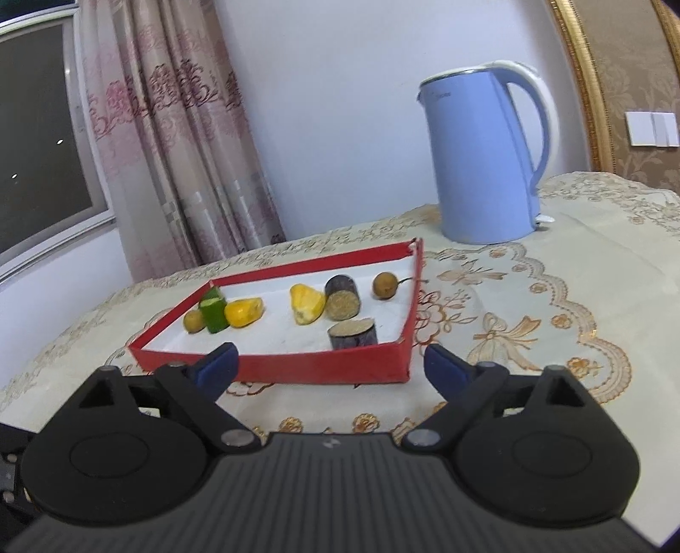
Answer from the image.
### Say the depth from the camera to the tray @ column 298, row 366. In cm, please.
22.3

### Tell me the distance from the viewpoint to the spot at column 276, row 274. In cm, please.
42.8

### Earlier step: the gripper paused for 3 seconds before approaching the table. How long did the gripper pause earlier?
3 seconds

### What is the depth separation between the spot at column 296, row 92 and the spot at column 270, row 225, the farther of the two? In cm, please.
23.2

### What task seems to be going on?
The gripper seems to be about to handle the small food-like pieces on the table.

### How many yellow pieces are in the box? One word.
Two

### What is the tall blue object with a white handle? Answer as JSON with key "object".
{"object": "electric kettle"}

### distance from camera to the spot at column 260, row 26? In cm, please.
105.6

